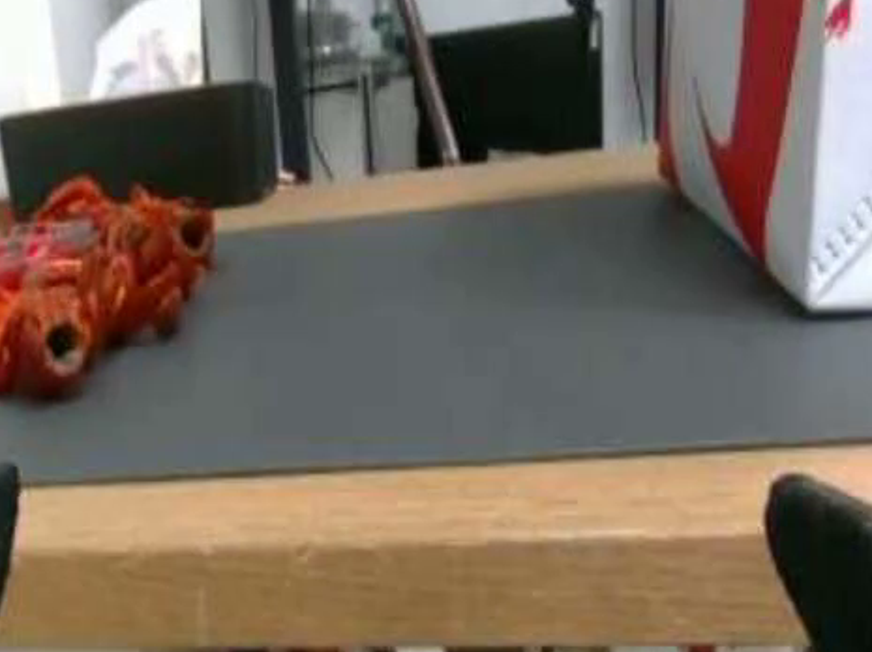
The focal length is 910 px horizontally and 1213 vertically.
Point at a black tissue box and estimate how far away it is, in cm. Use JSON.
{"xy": [197, 139], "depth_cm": 78.3}
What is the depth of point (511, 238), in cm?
48.4
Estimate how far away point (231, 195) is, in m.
0.79
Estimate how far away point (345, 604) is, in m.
0.20
